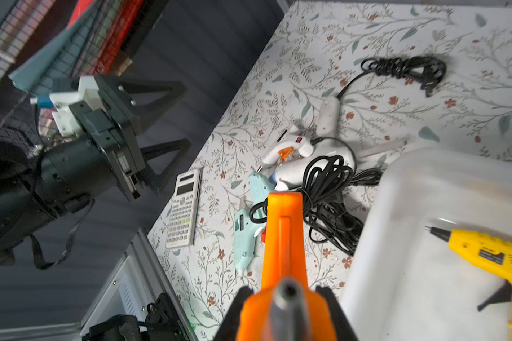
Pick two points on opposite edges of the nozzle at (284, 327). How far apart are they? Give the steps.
True span ≈ 1.1 cm
Opposite edges: (263, 327), (310, 327)
Apparent span = 310 - 263 = 47 px
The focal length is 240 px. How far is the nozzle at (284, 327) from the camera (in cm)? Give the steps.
Distance = focal length * true span / apparent span = 240 * 1.1 / 47 = 5.6 cm
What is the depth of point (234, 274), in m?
0.451
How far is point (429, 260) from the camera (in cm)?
30.2
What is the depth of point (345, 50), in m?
0.507
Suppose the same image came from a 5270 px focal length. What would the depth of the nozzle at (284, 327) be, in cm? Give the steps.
Distance = focal length * true span / apparent span = 5270 * 1.1 / 47 = 123.3 cm
